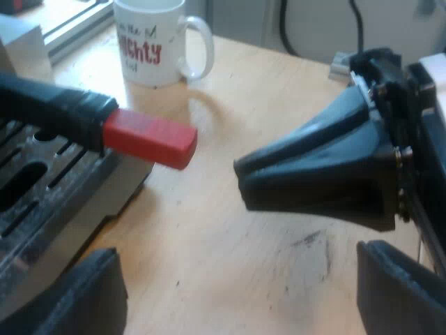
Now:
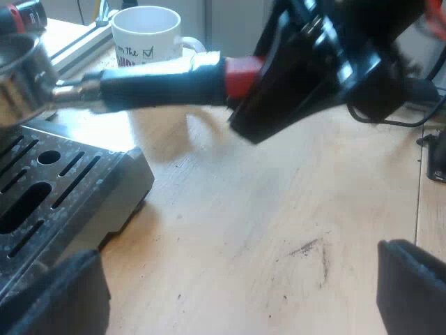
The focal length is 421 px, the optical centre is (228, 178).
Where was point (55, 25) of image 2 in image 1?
[54, 0]
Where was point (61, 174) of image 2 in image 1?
[59, 152]
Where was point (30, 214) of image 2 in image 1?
[24, 194]
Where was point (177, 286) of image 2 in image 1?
[176, 273]
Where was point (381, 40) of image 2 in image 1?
moved
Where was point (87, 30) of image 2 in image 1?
[87, 6]
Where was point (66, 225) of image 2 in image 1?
[63, 207]
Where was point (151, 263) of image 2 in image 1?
[149, 249]
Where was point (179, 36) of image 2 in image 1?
[184, 16]
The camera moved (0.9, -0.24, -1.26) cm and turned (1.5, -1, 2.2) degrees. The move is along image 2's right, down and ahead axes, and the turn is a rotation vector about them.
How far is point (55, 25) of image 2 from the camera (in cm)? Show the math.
Same point in image 1: (54, 0)
Lens distortion: small
Corrected for the turn = (54, 0) rotated by (-1.5, 1, -2.2) degrees = (58, 21)
Shift in y = 21 − 25 = -4 px, too small to triangulate
Estimated depth ≈ 69.0 cm
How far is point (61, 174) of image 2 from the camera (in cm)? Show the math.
Same point in image 1: (59, 152)
Lens distortion: small
Corrected for the turn = (59, 152) rotated by (-1.5, 1, -2.2) degrees = (67, 169)
Shift in x = 67 − 61 = 6 px, too small to triangulate
Estimated depth ≈ 35.6 cm
